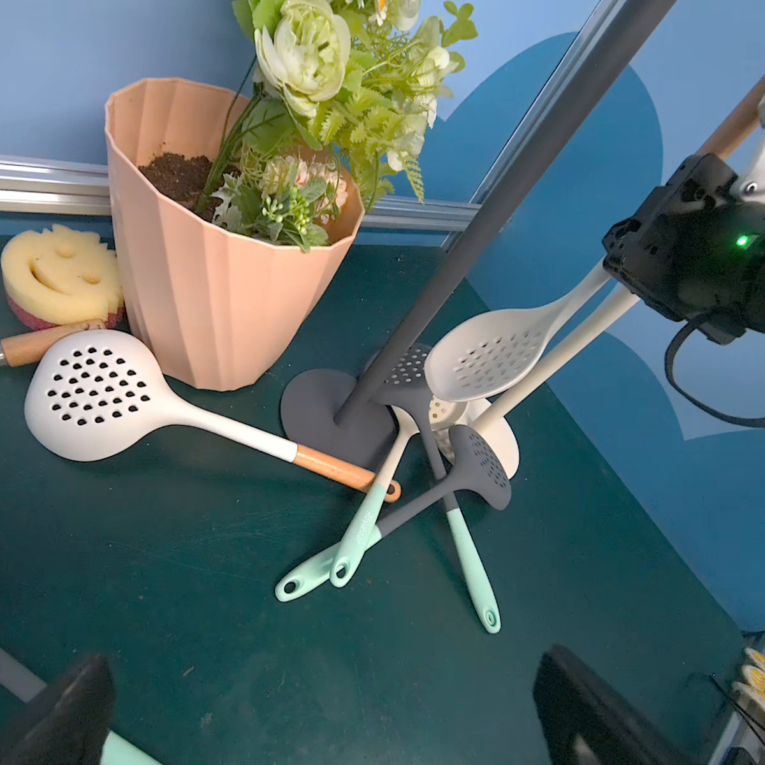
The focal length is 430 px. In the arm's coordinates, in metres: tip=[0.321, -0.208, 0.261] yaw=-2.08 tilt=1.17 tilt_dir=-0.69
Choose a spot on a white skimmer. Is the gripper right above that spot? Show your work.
White skimmer: pixel (488, 358)
Going straight down, the gripper lands at: (174, 734)
Gap right in the image ≈ 0.200 m
Gap up in the image ≈ 0.251 m
Image right, in the arm's axes = (cos(yaw), sin(yaw)) = (cos(-2.08), sin(-2.08)) = (-0.487, -0.873)
Image up, in the arm's axes = (-sin(yaw), cos(yaw)) = (0.873, -0.487)
Move = gap right × image right + gap up × image up = 0.200 × (-0.487, -0.873) + 0.251 × (0.873, -0.487) = (0.122, -0.297) m
Target = tip + move = (0.321, -0.208) + (0.122, -0.297) = (0.443, -0.505) m
Length of the move = √(0.122² + (-0.297)²) = 0.321 m
Lined up (within 0.02 m)? 0.321 ≥ 0.02, so no
